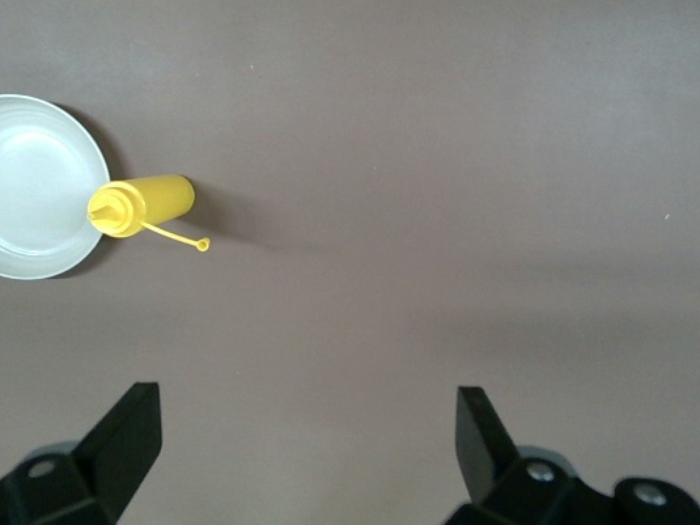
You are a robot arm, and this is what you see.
fingertip-to-yellow squeeze bottle distance: 30.7 centimetres
